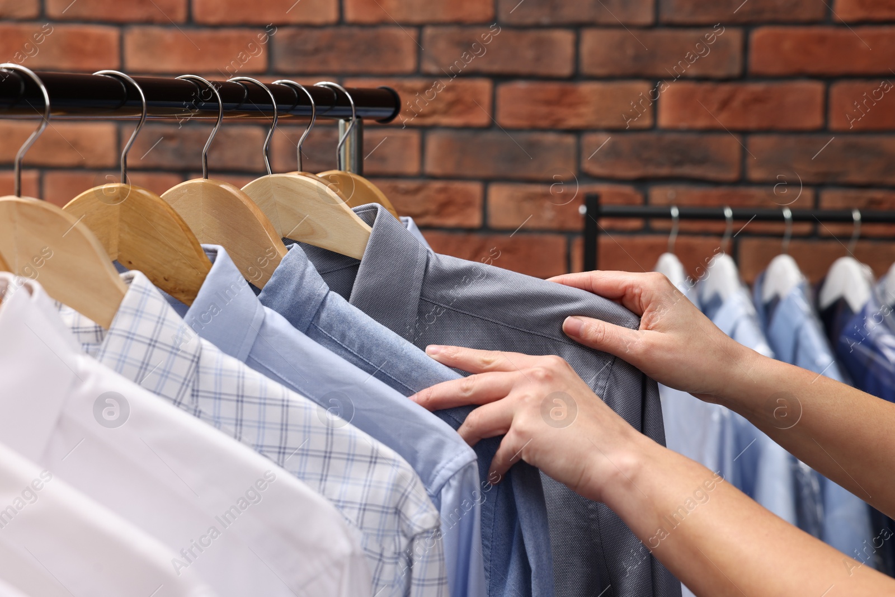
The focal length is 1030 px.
Give me the range from the camera to point (640,404). -> about 3.8ft
If you stretched a string from the white hanger at pixel (848,277) straight to the wooden hanger at pixel (143,228), how long would it be? -> about 3.6ft
which is nearer, the white hanger at pixel (848,277) or the wooden hanger at pixel (143,228) -> the wooden hanger
What's the z-distance of point (249,102) from the camera? -> about 3.8ft
How far back from the lens is point (494,110)? -> about 6.7ft
